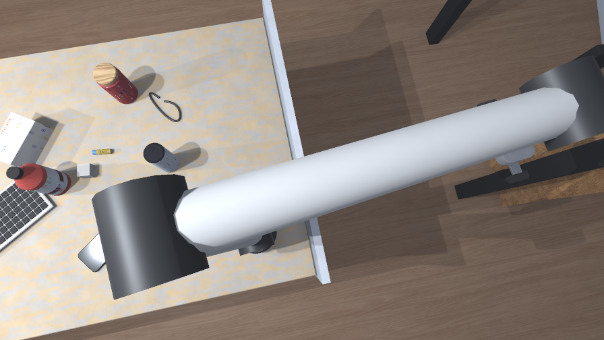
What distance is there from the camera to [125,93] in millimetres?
982

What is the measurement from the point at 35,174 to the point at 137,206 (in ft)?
2.469

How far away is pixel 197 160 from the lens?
1019 mm

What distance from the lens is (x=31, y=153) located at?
0.972m

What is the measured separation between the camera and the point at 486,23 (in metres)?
2.083

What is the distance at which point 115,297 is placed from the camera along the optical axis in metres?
0.309

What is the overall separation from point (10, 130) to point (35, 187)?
198 millimetres

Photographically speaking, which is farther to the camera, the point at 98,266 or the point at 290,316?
the point at 290,316

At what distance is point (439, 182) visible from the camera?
6.185 ft

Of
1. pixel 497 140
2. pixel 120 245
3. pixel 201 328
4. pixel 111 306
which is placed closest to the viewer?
pixel 120 245

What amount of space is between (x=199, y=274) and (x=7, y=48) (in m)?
1.890

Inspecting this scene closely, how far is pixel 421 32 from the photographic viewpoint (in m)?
2.053

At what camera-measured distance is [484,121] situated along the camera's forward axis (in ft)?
1.310

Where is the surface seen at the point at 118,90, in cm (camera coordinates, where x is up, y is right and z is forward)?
(21.4, -49.5, 95.6)

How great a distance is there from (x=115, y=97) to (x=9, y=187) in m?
0.374

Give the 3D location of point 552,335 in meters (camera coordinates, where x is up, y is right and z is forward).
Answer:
(-0.824, 1.246, 1.760)

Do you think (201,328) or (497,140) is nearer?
(497,140)

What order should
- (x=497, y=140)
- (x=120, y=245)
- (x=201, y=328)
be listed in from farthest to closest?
(x=201, y=328) > (x=497, y=140) > (x=120, y=245)

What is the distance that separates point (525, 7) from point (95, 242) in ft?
8.234

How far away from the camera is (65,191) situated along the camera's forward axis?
0.978 meters

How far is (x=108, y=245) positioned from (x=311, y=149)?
160.5 cm

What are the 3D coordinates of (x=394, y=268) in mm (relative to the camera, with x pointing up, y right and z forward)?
(-500, 465, 1788)
